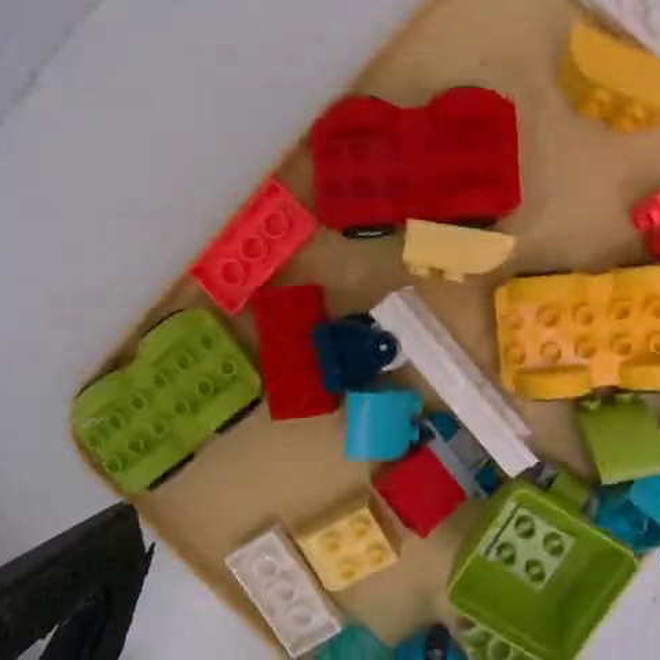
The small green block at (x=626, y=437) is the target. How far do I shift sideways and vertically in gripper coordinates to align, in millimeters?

right by 103 millimeters, down by 79 millimeters

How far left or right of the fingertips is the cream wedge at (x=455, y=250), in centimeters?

right by 2.3 centimeters

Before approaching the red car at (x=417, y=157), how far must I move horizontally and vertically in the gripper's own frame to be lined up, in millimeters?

right by 6 millimeters, up by 38 millimeters

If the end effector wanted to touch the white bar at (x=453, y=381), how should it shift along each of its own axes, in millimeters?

right by 21 millimeters, down by 50 millimeters, forward by 133 millimeters

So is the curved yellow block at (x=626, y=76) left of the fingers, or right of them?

right

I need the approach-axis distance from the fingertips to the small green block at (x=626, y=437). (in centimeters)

13.2 centimeters

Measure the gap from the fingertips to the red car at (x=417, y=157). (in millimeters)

186 millimeters

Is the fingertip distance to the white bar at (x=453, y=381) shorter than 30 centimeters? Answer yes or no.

yes

